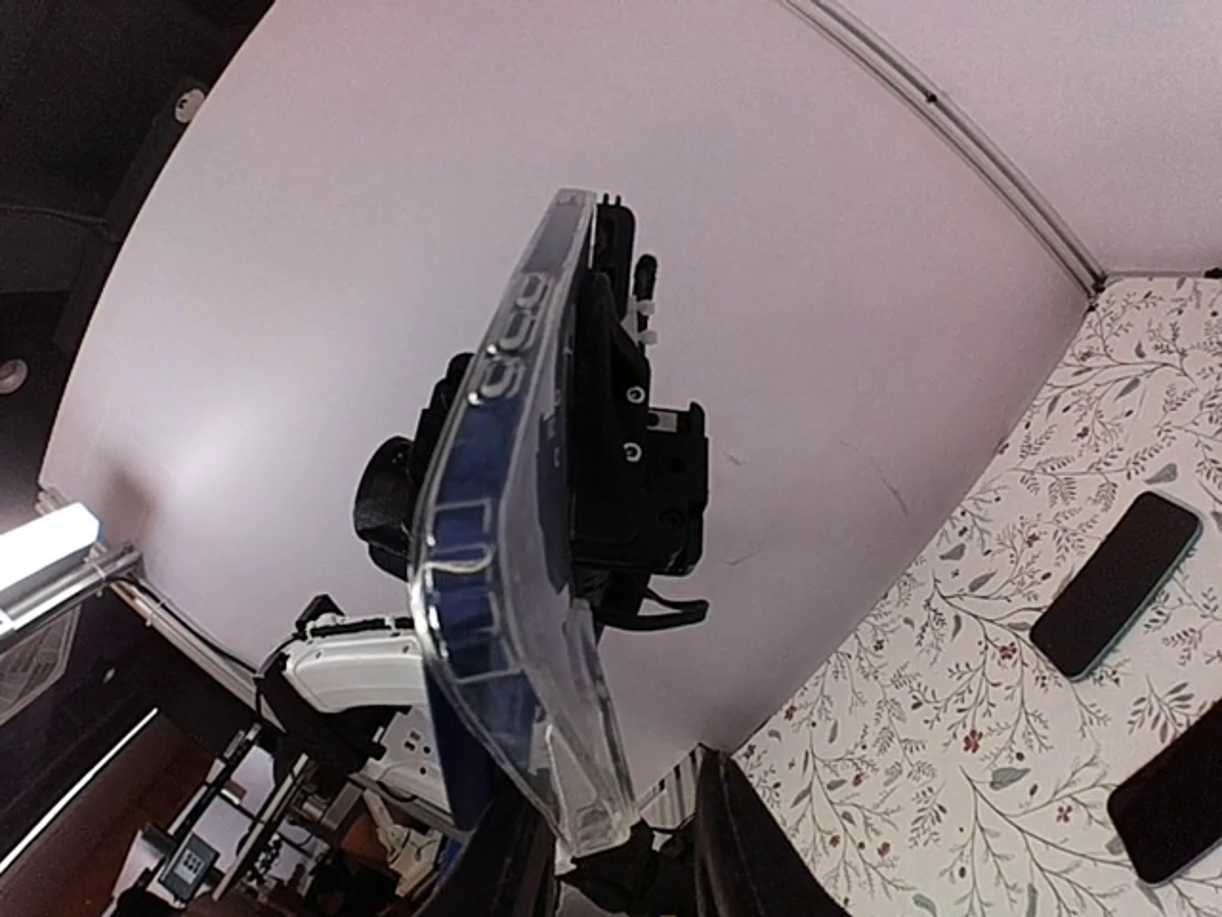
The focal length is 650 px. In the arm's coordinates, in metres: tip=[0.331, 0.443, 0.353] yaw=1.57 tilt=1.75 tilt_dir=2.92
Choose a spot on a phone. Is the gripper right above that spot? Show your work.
Phone: pixel (1127, 572)
Spot straight below the gripper: below the image
Offset right in the image ≈ 0.160 m
Offset up in the image ≈ 0.251 m
Image right, in the arm's axes = (cos(yaw), sin(yaw)) = (cos(1.57), sin(1.57)) = (0.001, 1.000)
Image up, in the arm's axes = (-sin(yaw), cos(yaw)) = (-1.000, 0.001)
Move = offset right · image right + offset up · image up = 0.160 · (0.001, 1.000) + 0.251 · (-1.000, 0.001) = (-0.251, 0.160) m
New position = tip + move = (0.331, 0.443) + (-0.251, 0.160) = (0.080, 0.603) m
Length of the move = √((-0.251)² + 0.160²) = 0.298 m
Lined up (within 0.02 m)? 0.298 ≥ 0.02, so no
